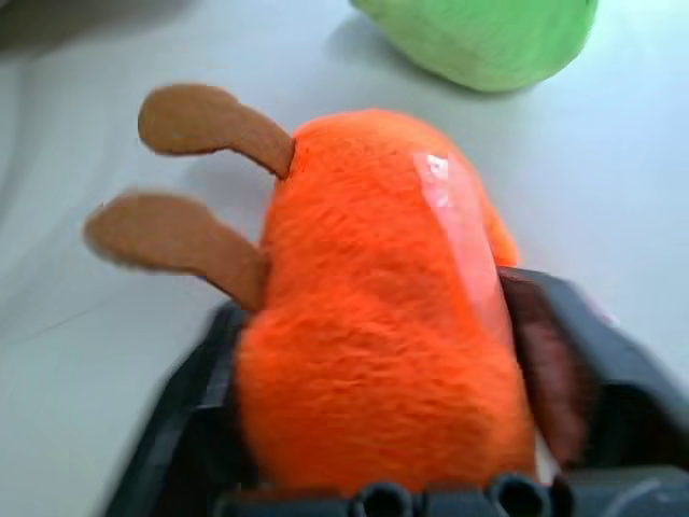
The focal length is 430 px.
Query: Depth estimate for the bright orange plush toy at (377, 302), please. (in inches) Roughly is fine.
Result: 3 in
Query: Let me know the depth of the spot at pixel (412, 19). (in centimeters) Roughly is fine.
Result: 13 cm
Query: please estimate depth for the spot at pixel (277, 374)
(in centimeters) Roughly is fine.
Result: 6 cm
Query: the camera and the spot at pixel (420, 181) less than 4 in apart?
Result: Yes
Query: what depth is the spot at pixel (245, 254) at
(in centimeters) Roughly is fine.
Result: 8 cm
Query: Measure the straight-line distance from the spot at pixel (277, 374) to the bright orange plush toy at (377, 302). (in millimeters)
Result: 19 mm
